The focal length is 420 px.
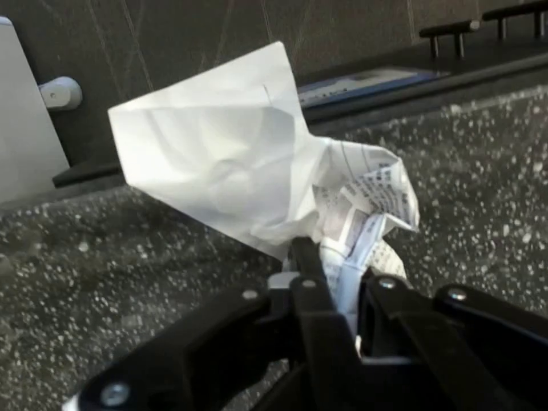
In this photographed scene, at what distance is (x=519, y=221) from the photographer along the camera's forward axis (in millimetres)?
191

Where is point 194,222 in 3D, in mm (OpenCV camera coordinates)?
(-37, 8, 194)

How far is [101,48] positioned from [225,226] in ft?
3.31

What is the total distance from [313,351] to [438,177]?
0.12 metres

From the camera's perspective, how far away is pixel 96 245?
7.88 inches

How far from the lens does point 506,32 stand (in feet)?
1.66

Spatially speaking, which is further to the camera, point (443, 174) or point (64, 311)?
point (64, 311)

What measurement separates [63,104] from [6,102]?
0.16m

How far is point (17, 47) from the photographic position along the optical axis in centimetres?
94.2

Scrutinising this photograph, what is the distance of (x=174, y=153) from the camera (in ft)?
0.50

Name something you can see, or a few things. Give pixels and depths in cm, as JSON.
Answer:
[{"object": "crumpled paper", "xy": [275, 166], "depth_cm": 15.3}]

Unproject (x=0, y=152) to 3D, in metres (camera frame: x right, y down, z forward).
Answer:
(-0.546, -0.106, 0.807)

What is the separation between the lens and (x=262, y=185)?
15.4 centimetres

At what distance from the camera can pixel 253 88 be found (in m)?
0.15

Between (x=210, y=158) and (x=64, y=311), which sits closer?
(x=210, y=158)

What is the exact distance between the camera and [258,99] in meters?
0.15

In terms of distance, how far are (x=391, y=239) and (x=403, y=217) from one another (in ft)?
0.15

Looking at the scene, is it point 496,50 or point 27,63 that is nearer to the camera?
point 496,50
